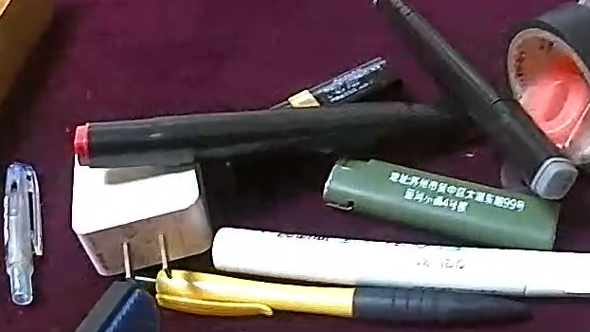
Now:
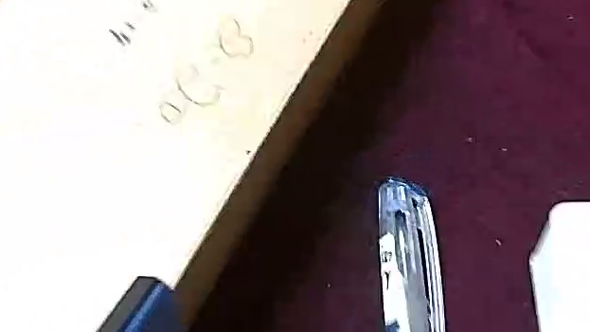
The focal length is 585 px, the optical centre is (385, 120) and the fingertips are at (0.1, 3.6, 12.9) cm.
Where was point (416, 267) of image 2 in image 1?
[24, 215]
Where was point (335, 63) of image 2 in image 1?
out of view
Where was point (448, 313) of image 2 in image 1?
[45, 237]
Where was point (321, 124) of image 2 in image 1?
out of view
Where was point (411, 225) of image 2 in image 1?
[23, 190]
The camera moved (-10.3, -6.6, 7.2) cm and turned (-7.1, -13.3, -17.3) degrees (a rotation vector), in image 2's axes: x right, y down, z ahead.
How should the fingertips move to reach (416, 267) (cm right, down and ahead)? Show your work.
Match in image 1: (24, 215)
Lens distortion: too large to triangulate
Depth by eye ≈ 15.4 cm
Right of the camera = (x - centre x) * depth / focal length = (416 - 385) * 15.4 / 585 = 0.8 cm
Down from the camera = (y - centre y) * depth / focal length = (267 - 120) * 15.4 / 585 = 3.9 cm
From the fingertips = (right, down, depth) - fingertips = (0.8, 3.9, 15.4) - (0.1, 3.6, 12.9) = (0.7, 0.3, 2.5) cm
Is that point where the fingertips would close? no
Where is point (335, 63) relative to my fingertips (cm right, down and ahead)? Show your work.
Match in image 1: out of view, so can't triangulate
Depth by eye ≈ 18.3 cm
Right of the camera = (x - centre x) * depth / focal length = (335 - 385) * 18.3 / 585 = -1.6 cm
Down from the camera = (y - centre y) * depth / focal length = (63 - 120) * 18.3 / 585 = -1.8 cm
From the fingertips = (right, down, depth) - fingertips = (-1.6, -1.8, 18.3) - (0.1, 3.6, 12.9) = (-1.7, -5.4, 5.4) cm
Is that point where the fingertips would close? no
